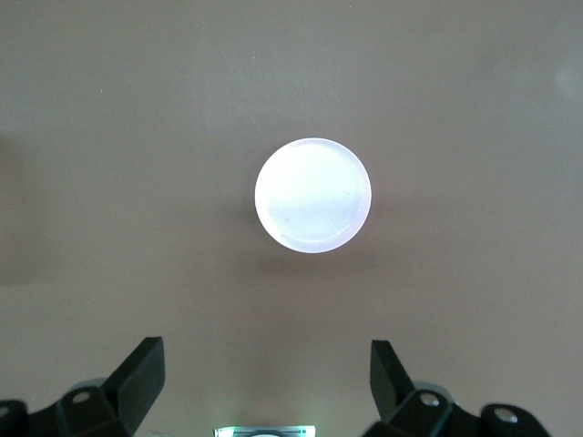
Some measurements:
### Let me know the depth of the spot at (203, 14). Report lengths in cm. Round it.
52cm

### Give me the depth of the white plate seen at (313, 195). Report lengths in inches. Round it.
22in

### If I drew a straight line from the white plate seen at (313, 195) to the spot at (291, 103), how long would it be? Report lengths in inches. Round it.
6in

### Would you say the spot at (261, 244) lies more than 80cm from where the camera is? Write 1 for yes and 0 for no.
0

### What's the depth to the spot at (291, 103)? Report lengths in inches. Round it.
21in

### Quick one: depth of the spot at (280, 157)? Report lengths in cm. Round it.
55cm

